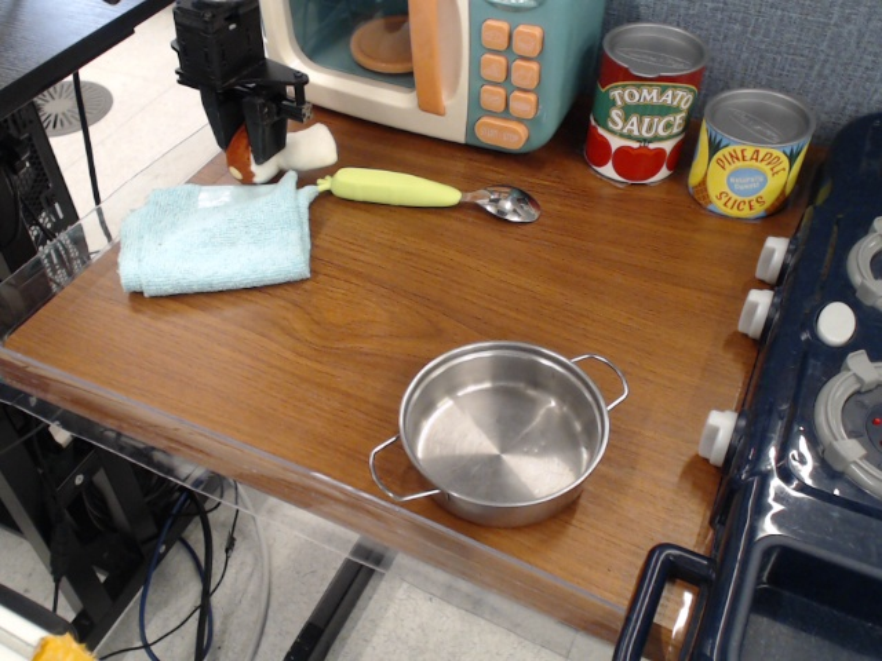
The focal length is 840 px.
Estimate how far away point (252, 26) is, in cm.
50.6
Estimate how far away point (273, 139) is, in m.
0.558
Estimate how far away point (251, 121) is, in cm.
53.3
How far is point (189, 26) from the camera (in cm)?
48.2
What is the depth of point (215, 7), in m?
0.478
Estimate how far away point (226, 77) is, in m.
0.502
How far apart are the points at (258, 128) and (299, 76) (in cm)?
4.6
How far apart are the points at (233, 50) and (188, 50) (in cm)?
2.6
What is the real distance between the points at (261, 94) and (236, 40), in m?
0.037
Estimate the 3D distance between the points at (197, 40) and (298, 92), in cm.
6.5
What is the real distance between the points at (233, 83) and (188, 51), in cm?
3.1
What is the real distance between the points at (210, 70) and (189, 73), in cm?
1.8
